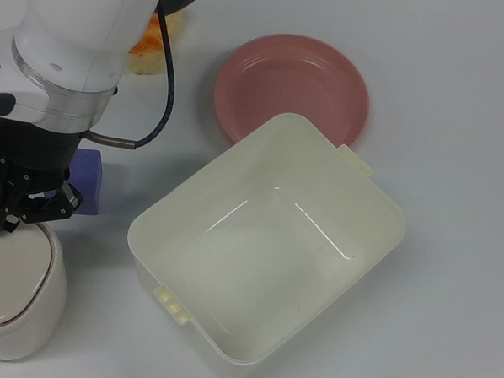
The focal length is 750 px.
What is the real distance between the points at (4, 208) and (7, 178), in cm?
3.7
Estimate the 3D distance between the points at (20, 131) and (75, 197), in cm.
10.2
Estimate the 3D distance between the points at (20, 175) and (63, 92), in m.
0.138
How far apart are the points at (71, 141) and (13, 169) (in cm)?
8.0
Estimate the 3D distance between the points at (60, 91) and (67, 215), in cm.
15.0
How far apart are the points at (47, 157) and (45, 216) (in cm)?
8.3
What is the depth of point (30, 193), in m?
0.677
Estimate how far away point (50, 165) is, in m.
0.628
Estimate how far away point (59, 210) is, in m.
0.671
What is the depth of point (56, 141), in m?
0.605
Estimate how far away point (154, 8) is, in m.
0.529
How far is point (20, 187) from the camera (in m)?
0.669
